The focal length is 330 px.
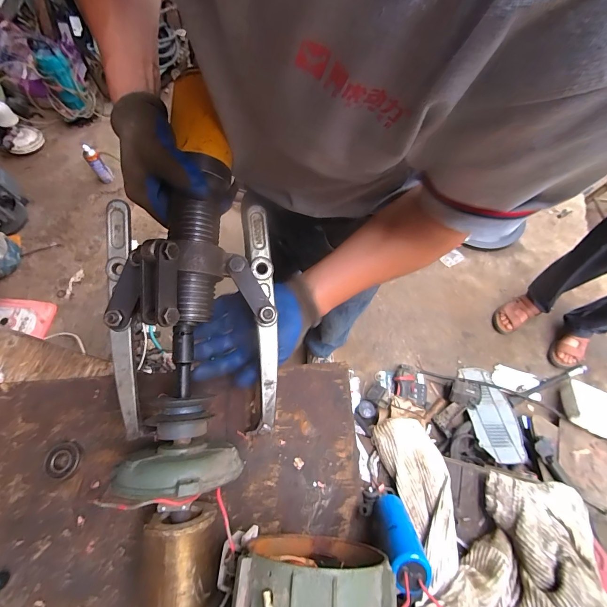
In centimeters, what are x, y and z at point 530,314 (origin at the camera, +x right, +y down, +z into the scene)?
(93.0, 4.3, 133.6)

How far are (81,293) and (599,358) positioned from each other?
215.2 centimetres

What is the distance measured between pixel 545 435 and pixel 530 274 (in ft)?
2.274

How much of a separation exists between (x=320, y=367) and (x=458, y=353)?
1076mm

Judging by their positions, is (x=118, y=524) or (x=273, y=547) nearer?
(x=273, y=547)

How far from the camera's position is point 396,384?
1.229 metres

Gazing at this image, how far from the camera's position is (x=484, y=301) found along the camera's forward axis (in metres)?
1.422

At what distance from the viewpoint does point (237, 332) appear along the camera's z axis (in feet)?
1.388

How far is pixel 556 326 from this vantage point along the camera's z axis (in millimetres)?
1364

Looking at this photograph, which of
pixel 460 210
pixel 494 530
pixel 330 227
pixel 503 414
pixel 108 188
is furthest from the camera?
pixel 108 188

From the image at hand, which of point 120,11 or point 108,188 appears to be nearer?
point 120,11

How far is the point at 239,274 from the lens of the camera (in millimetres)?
354

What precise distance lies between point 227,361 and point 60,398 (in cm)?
21.6

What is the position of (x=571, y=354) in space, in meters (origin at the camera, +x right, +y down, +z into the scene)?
(1.042, 0.200, 1.266)

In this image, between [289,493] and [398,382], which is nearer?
[289,493]

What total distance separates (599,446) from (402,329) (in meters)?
0.754

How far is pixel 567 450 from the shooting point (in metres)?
1.114

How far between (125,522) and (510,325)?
142.7 centimetres

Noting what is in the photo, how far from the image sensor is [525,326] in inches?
54.91

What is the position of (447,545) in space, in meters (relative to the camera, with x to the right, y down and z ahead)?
(0.145, 0.245, 0.330)

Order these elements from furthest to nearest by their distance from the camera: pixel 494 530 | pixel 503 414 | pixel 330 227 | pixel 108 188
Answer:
pixel 108 188 > pixel 503 414 > pixel 330 227 > pixel 494 530

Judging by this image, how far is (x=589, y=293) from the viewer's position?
136.5 cm

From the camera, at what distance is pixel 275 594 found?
231 mm
